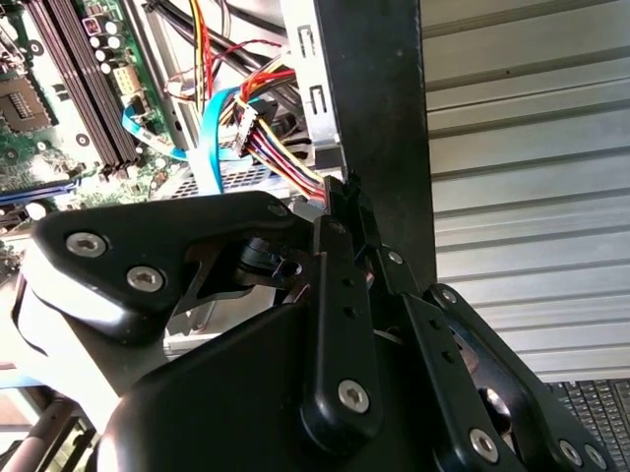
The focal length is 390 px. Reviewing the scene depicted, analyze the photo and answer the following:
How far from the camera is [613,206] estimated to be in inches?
14.01

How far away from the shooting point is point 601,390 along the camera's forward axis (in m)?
0.560

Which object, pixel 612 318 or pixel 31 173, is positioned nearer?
pixel 31 173

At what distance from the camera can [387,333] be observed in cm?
9.6

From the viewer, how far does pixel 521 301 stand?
1.383 ft

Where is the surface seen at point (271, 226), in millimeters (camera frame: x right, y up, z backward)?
(-12, 2, -108)

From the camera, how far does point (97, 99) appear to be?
312 mm

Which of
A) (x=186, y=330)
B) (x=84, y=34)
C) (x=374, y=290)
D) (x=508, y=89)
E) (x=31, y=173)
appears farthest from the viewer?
(x=31, y=173)

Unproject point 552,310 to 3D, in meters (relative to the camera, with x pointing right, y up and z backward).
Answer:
(0.263, -0.084, -0.425)

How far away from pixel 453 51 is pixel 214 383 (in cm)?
31.3

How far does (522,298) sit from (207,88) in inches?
14.84

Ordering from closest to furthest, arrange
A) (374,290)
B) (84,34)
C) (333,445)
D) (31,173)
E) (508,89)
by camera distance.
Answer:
(333,445) < (374,290) < (84,34) < (508,89) < (31,173)

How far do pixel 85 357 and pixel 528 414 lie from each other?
9.5cm

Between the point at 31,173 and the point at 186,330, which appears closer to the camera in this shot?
the point at 186,330

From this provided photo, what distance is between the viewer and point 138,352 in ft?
0.235

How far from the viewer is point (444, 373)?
3.16 inches

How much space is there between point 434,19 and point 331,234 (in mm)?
249

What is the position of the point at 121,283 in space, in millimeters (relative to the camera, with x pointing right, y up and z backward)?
(-34, -9, -69)

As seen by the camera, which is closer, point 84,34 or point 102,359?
point 102,359

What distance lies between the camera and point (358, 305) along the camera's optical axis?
0.291 feet

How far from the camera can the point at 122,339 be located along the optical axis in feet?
0.229

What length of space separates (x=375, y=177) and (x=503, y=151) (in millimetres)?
223

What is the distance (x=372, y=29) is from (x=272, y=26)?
180 millimetres
